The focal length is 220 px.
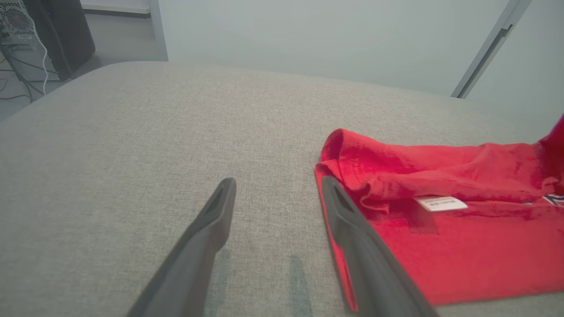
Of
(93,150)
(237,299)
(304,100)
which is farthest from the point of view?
(304,100)

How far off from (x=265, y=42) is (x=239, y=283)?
2.238ft

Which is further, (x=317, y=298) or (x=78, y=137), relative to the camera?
(x=78, y=137)

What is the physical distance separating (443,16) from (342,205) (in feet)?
2.562

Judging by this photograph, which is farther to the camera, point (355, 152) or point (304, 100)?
point (304, 100)

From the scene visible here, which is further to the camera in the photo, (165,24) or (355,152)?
(165,24)

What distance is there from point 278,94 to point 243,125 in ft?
0.325

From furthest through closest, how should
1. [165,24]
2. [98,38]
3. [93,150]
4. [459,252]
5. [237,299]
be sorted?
[98,38], [165,24], [93,150], [459,252], [237,299]

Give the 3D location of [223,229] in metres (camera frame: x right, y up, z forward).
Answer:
(-0.023, -0.023, 0.082)

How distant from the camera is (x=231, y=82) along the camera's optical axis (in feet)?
1.052

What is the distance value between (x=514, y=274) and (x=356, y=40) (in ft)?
2.187

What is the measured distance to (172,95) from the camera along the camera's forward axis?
272 millimetres

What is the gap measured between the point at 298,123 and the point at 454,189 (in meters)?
0.160

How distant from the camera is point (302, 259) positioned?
5.64 inches

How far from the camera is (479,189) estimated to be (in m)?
0.172

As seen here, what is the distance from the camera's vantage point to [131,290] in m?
0.120

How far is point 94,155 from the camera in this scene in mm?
184

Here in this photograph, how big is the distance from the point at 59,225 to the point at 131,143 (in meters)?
0.087

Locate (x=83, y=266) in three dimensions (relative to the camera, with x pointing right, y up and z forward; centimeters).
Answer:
(-12.0, -6.0, 12.4)

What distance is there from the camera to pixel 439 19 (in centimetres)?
57.9

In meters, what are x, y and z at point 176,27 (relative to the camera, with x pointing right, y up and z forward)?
(-0.315, 0.420, 0.620)

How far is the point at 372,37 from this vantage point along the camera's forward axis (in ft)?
2.033

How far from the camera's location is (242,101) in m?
0.275
